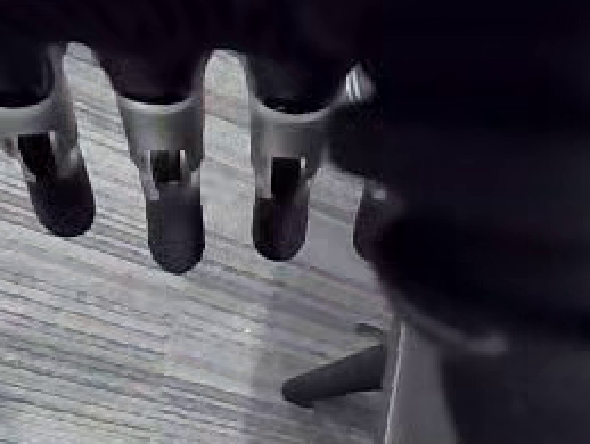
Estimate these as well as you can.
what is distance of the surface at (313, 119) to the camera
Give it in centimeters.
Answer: The surface at (313, 119) sits about 14.3 centimeters away.
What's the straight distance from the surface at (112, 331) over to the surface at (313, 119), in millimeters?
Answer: Looks like 488 millimeters.
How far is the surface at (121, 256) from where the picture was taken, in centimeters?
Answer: Around 61.0 centimeters.
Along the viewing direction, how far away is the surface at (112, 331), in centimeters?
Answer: The camera is 58.8 centimeters from the surface at (112, 331).
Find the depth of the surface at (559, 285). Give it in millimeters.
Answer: I'd estimate 63 millimeters.
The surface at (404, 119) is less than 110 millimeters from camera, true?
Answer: yes
